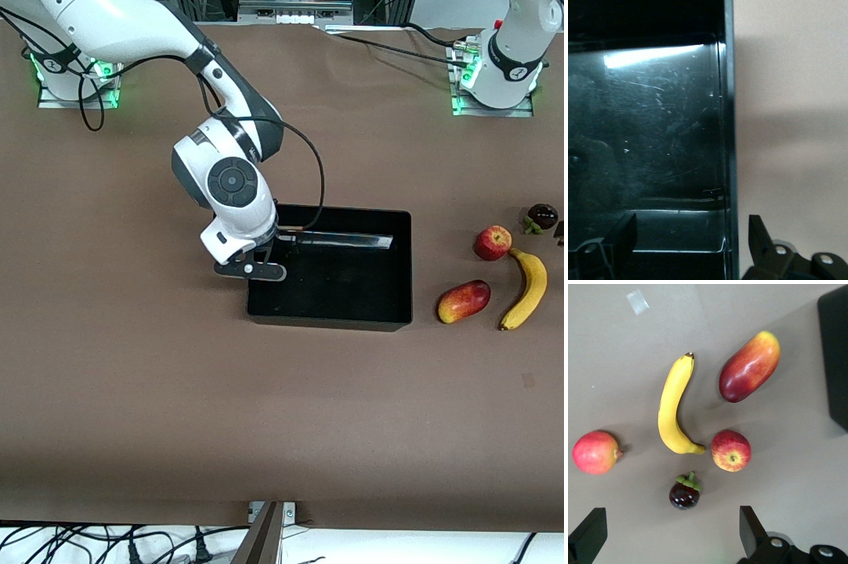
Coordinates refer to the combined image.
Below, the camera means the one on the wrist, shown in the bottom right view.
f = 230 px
### I'm wondering whether the apple at (730,450) is less wide than 5 cm.
no

### How far is the banana at (673,406) away from the apple at (730,450)?
12.3 cm

### distance from camera to the banana at (673,406)?
38.8 cm

### distance camera the apple at (730,450)
38.9 cm

